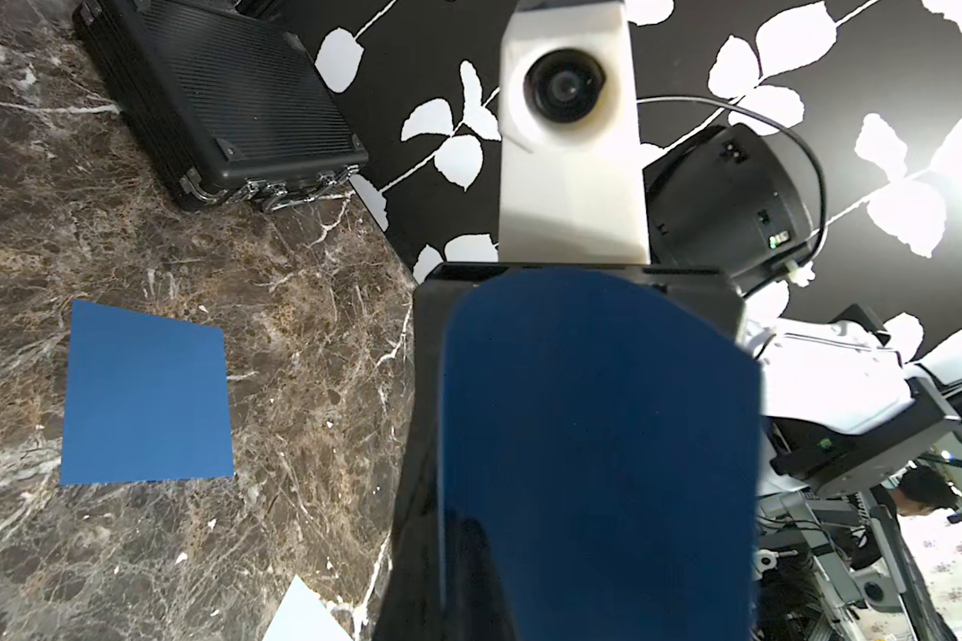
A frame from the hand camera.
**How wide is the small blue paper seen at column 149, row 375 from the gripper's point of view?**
11.2 centimeters.

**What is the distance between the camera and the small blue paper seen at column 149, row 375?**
38.3 centimeters.

